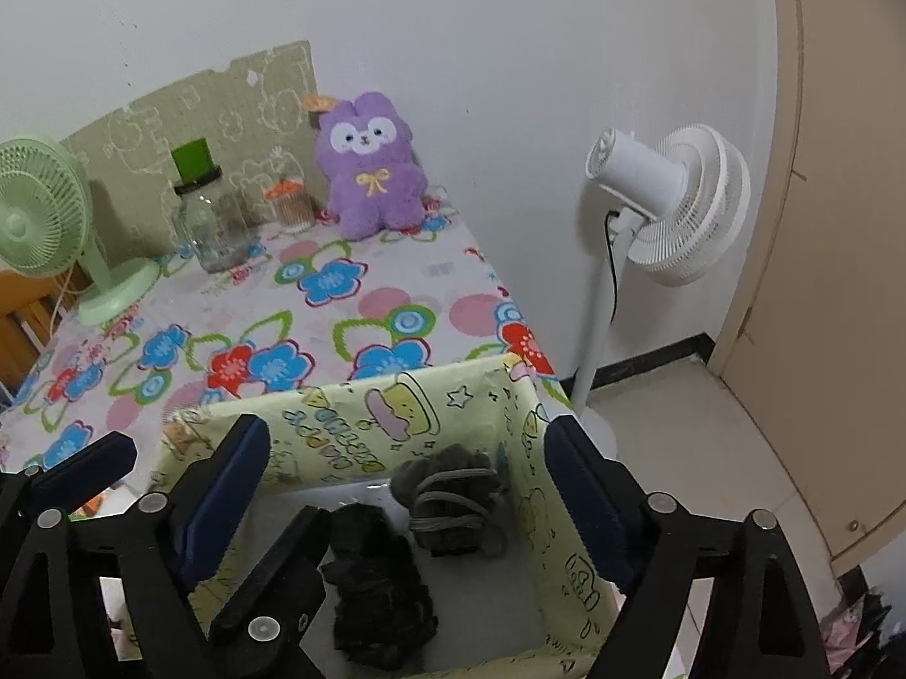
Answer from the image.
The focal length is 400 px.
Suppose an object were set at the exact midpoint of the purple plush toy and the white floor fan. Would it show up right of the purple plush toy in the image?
yes
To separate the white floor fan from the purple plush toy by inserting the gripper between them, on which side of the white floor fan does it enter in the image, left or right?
left
